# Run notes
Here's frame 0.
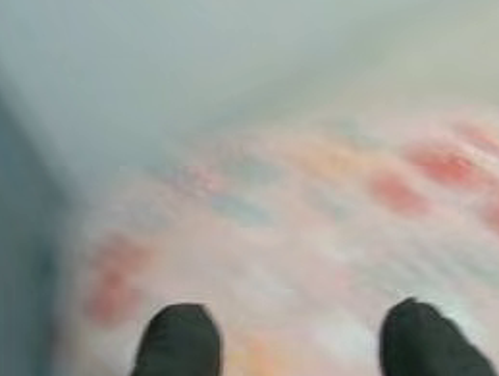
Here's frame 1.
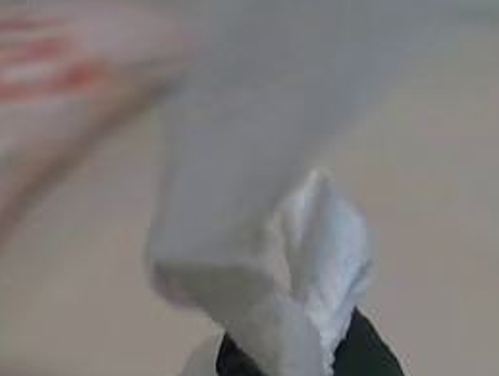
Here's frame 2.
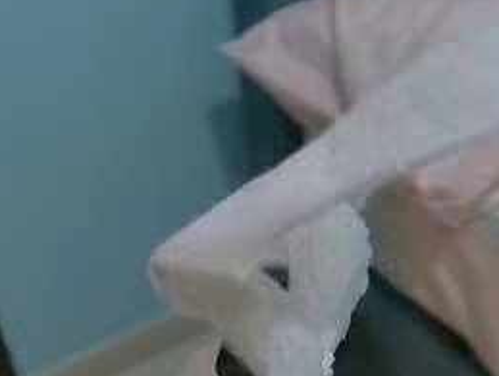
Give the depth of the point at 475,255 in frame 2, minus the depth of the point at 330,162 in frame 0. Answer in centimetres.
36cm.
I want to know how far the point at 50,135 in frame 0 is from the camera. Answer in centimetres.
Approximately 81cm.
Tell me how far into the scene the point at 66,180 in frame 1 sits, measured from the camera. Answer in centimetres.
Approximately 86cm.
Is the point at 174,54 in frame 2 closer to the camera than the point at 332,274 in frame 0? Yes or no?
No.
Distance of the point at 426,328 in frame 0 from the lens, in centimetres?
Approximately 9cm.
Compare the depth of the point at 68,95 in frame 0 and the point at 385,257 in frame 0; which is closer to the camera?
The point at 385,257 in frame 0.
